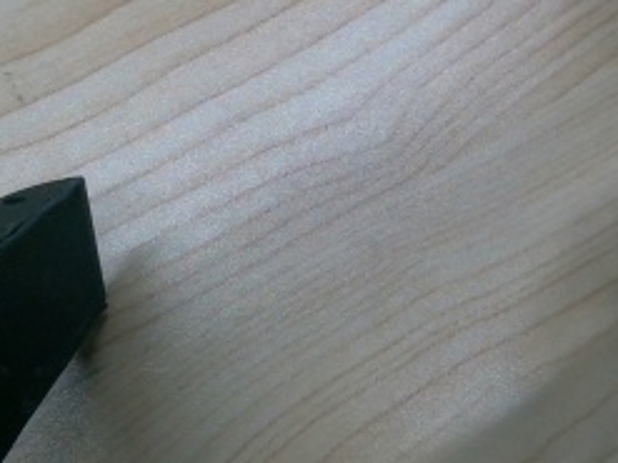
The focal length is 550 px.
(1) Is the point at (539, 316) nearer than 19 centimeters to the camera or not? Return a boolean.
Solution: True
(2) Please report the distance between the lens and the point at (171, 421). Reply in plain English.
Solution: The point at (171, 421) appears at a camera distance of 9.3 centimeters.
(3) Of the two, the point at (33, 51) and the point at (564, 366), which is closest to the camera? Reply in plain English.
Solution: When the point at (33, 51) and the point at (564, 366) are compared by distance to the camera, the closer is the point at (564, 366).
